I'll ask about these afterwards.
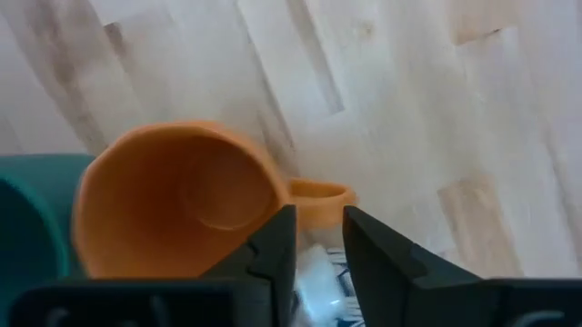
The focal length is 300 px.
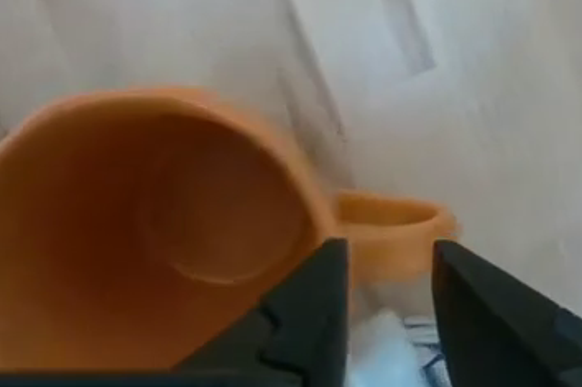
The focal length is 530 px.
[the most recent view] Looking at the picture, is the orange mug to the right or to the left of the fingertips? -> left
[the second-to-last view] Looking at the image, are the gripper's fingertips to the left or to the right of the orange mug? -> right
